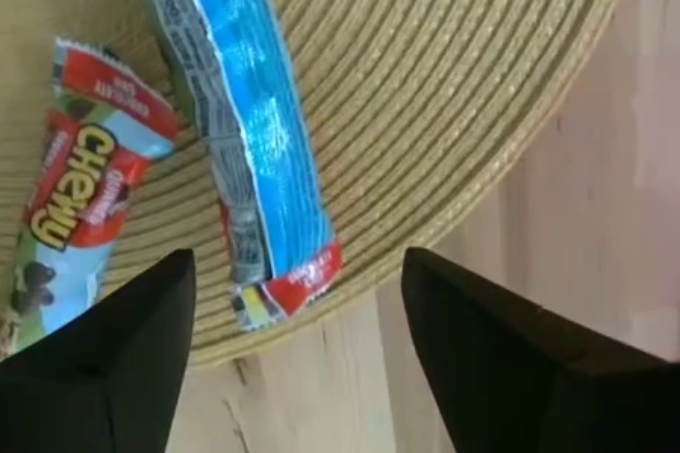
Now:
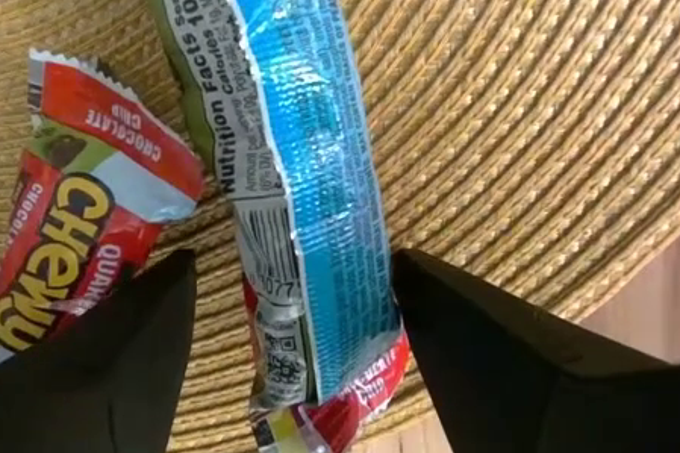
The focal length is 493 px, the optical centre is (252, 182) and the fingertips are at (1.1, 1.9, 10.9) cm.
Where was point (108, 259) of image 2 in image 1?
[114, 181]
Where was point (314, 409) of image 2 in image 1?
[272, 285]
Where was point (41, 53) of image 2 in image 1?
[64, 42]
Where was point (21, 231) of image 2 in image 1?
[52, 163]
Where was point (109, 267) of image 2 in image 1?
[115, 186]
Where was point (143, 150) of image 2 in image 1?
[136, 109]
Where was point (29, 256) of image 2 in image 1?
[58, 180]
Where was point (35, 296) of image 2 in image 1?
[63, 207]
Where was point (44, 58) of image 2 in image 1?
[66, 45]
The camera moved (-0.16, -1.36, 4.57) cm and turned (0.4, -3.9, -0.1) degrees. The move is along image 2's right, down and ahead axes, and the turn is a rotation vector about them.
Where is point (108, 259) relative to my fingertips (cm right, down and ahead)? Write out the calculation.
In image 1: (114, 181)
Lens distortion: small
Without the rotation = (114, 181) rotated by (-0.4, 3.9, 0.1) degrees = (150, 184)
Parallax in y = 184 - 259 = -75 px
Pixels from centre = 184 - 182 = 2 px
Depth = (focal length · move down - pixels from centre · move ahead) / parallax = (493 · (-1.36) - 2 · 4.57) / (-75) = (-670.48 - 9.14) / (-75) = -679.62 / (-75) = 9.1 cm
Right of the camera = (x - centre x) · depth / focal length = (108 - 252) · 9.1 / 493 = -2.7 cm
Down from the camera = (y - centre y) · depth / focal length = (259 - 182) · 9.1 / 493 = 1.4 cm
From the fingertips = (right, down, depth) - fingertips = (-2.7, 1.4, 9.1) - (1.1, 1.9, 10.9) = (-3.8, -0.5, -1.8) cm
Would closing now pinch that exact spot? maybe
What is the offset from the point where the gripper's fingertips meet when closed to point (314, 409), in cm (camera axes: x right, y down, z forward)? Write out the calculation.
In image 1: (272, 285)
Lens distortion: small
Without the rotation = (272, 285) rotated by (-0.4, 3.9, 0.1) degrees = (306, 289)
Parallax in y = 289 - 409 = -120 px
Pixels from centre = 289 - 182 = 107 px
Depth = (focal length · move down - pixels from centre · move ahead) / parallax = (493 · (-1.36) - 107 · 4.57) / (-120) = (-670.48 - 488.99) / (-120) = -1159.47 / (-120) = 9.7 cm
Right of the camera = (x - centre x) · depth / focal length = (314 - 252) · 9.7 / 493 = 1.2 cm
Down from the camera = (y - centre y) · depth / focal length = (409 - 182) · 9.7 / 493 = 4.5 cm
From the fingertips = (right, down, depth) - fingertips = (1.2, 4.5, 9.7) - (1.1, 1.9, 10.9) = (0.1, 2.6, -1.2) cm
Would closing now pinch that exact spot? no
